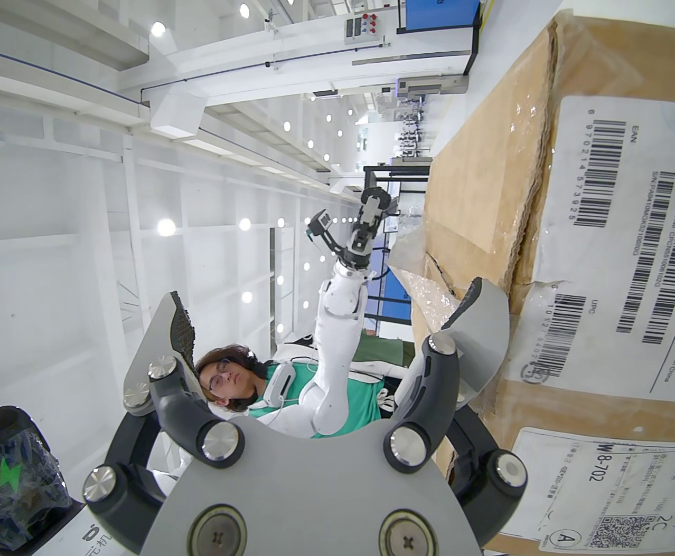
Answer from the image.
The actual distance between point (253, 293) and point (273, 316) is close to 0.76 m.
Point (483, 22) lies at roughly 2.91 m from the camera.
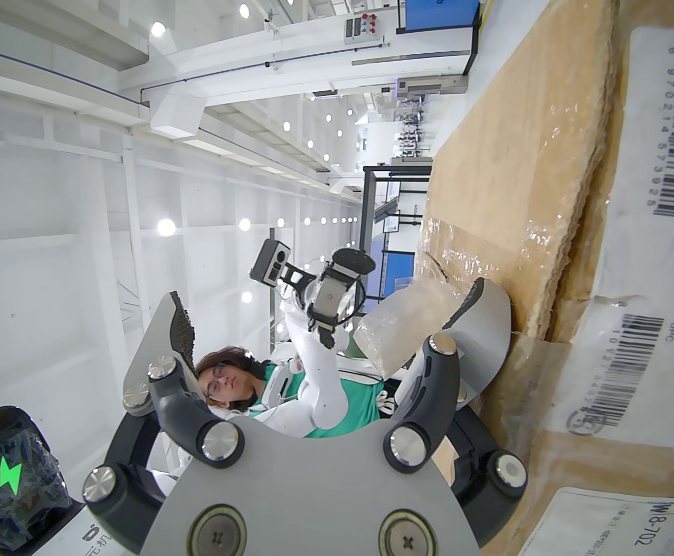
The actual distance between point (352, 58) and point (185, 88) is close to 2.32 m.
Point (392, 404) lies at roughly 0.85 m from the camera.
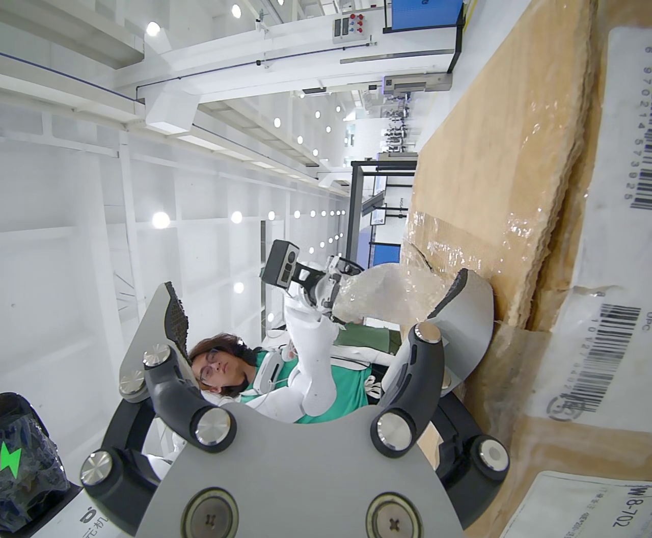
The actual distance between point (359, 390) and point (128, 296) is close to 3.67 m.
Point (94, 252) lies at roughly 2.99 m from the camera.
